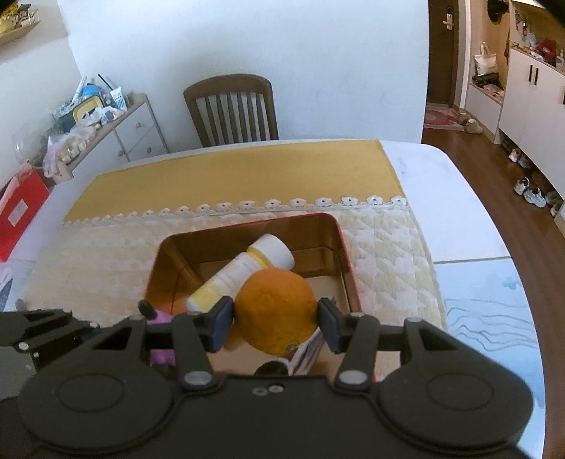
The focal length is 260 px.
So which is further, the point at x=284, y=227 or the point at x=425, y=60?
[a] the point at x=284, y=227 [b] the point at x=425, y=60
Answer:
b
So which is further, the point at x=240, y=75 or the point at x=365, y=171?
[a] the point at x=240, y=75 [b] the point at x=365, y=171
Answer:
a
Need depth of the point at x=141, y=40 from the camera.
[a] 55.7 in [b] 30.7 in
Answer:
b
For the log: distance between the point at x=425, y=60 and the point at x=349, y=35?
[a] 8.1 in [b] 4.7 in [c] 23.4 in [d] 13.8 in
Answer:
d
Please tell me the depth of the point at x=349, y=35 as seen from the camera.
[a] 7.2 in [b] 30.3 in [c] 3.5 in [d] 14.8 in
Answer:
b
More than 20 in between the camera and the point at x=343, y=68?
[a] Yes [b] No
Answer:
a
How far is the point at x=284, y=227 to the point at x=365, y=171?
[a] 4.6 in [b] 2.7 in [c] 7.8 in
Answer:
c
